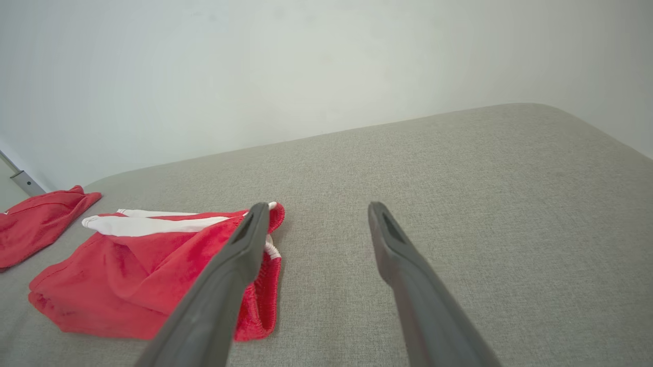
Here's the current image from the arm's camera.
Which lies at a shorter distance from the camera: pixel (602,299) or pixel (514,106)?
pixel (602,299)
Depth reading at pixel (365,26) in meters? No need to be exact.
0.50
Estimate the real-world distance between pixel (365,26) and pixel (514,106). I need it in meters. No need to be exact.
0.32
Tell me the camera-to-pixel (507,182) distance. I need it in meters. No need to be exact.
0.26
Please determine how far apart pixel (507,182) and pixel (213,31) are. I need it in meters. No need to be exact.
0.60
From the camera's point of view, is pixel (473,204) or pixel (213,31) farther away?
pixel (213,31)
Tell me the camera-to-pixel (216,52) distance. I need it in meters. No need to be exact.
0.55
